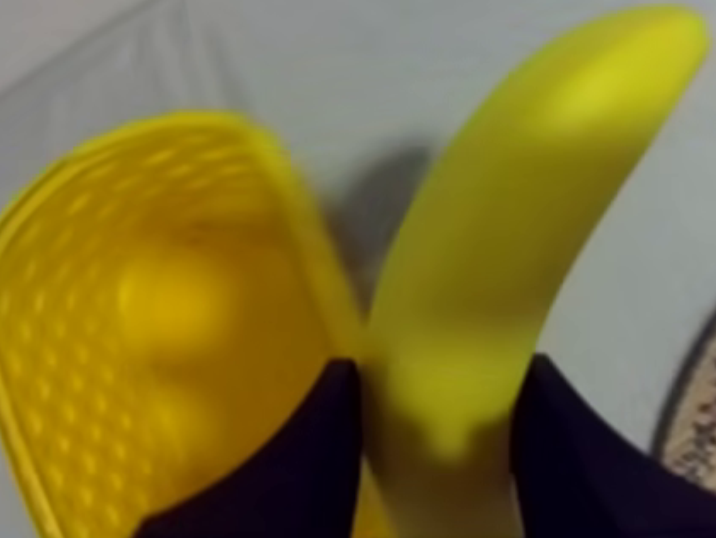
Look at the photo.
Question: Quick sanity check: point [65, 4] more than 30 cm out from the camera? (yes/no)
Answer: yes

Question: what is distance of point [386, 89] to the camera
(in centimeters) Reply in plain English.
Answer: Depth: 36.4 cm.

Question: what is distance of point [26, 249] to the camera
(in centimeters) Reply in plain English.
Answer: The depth is 29.9 cm.

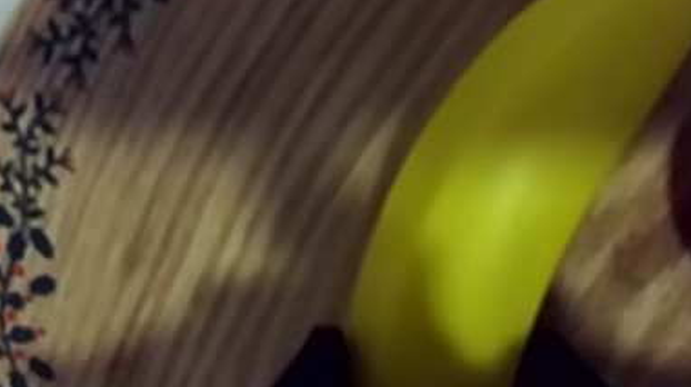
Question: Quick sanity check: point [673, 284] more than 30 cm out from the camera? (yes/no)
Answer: no

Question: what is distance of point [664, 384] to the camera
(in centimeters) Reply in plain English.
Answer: Depth: 15.5 cm.

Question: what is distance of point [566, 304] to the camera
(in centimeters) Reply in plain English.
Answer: The depth is 15.4 cm.

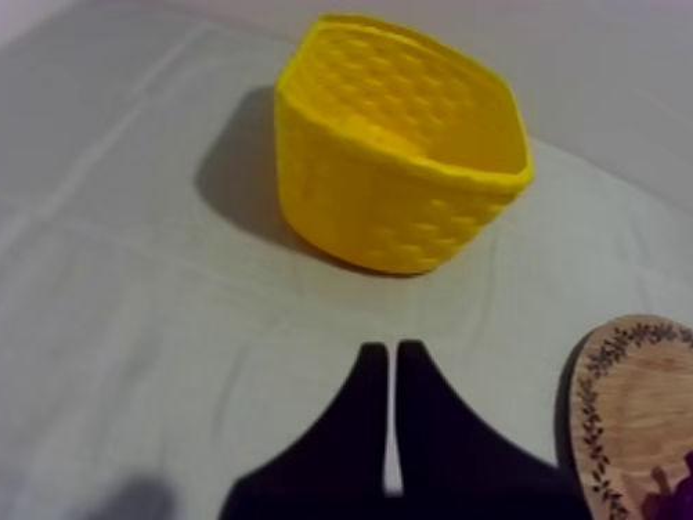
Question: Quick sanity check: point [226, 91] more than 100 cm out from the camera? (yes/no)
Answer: no

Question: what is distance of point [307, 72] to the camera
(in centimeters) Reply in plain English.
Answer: Depth: 44.7 cm.

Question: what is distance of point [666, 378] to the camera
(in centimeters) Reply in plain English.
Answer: The depth is 41.9 cm.

